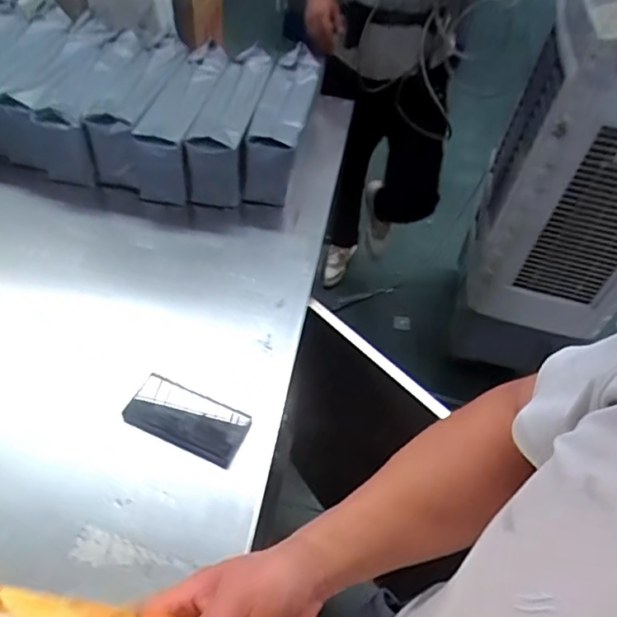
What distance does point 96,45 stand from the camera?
1192 millimetres

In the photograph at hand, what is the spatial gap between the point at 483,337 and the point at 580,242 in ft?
1.492

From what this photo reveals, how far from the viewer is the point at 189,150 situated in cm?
98.2

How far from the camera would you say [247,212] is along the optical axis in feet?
3.557

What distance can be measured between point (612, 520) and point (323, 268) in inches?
80.65

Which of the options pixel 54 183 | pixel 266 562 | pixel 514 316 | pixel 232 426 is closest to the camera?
pixel 266 562

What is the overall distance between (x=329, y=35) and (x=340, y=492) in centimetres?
130.8

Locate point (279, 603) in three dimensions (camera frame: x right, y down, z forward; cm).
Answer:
(-2.2, 22.1, 41.3)

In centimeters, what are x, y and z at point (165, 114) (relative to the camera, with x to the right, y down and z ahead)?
(-26.8, -36.3, 102.8)

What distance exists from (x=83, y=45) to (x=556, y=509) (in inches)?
50.63

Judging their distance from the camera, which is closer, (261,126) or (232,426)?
(232,426)

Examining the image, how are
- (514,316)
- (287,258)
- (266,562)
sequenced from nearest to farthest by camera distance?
1. (266,562)
2. (287,258)
3. (514,316)

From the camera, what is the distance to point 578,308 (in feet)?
5.330

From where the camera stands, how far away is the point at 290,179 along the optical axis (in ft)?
3.461

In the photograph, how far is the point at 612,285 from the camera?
1.524m

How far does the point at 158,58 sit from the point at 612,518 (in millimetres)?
1183

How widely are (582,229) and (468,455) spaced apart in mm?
1201

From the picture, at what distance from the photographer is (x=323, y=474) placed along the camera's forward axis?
55.04 inches

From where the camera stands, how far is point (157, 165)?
3.286 ft

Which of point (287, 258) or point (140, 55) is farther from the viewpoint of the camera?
point (140, 55)

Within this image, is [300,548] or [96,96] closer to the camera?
[300,548]

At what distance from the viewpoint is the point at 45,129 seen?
978mm

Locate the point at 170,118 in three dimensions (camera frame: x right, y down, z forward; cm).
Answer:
(-25.6, -35.3, 102.0)
